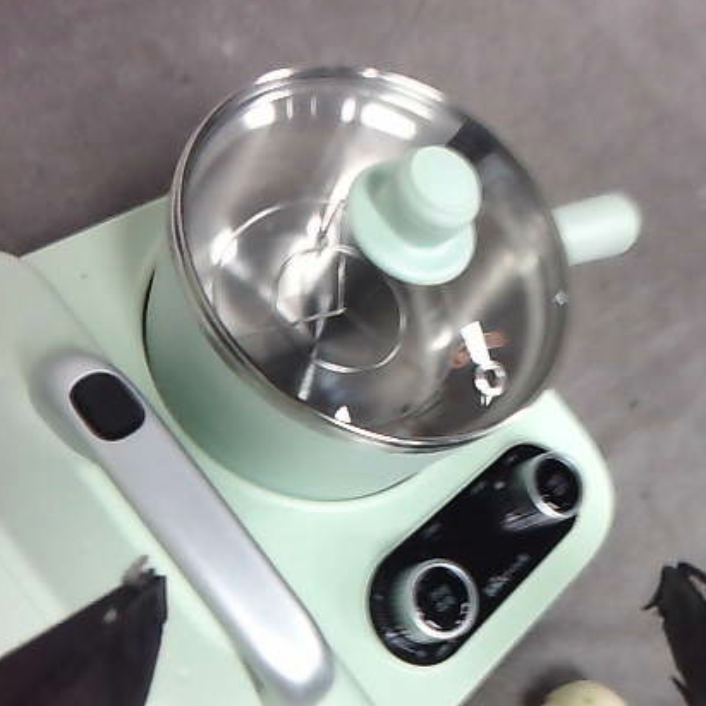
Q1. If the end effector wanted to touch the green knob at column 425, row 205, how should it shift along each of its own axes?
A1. right 0.1 in, then up 1.7 in, then forward 6.0 in

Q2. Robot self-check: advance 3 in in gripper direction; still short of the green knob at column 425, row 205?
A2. yes

